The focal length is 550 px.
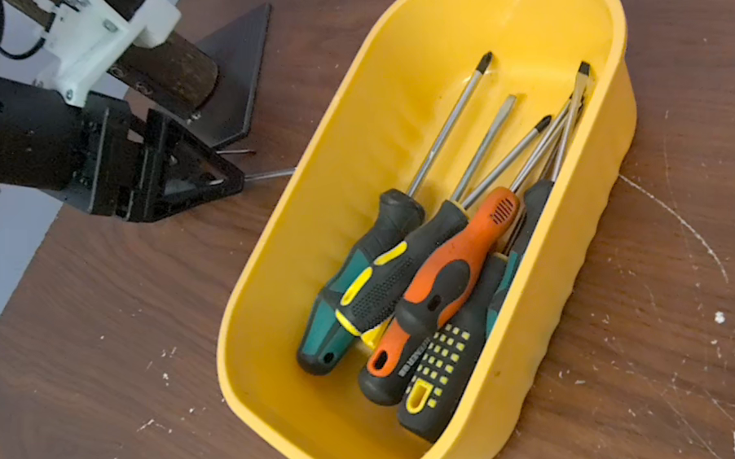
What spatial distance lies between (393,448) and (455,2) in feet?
0.771

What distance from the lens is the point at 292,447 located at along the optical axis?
25.1 centimetres

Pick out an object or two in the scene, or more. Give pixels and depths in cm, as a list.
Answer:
- storage box (294, 258): 33.3 cm

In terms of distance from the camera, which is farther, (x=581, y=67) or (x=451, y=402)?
(x=581, y=67)

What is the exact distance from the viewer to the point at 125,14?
424 mm

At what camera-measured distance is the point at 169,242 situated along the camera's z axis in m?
0.541

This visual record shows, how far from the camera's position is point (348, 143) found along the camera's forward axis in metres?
0.343

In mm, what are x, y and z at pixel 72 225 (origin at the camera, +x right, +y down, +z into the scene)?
(-291, 1, 680)

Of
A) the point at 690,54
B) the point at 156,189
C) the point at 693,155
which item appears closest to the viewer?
the point at 693,155

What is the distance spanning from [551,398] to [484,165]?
0.474 feet

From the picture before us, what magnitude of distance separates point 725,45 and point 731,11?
0.023 meters

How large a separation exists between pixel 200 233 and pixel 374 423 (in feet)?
0.896

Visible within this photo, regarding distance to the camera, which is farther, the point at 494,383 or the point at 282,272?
the point at 282,272

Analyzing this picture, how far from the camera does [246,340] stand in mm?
319

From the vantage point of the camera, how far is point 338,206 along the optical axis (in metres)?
0.343

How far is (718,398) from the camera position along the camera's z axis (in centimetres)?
20.1

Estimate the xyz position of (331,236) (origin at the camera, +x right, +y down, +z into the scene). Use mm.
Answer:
(-17, 5, 341)

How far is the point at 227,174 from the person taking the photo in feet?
1.563
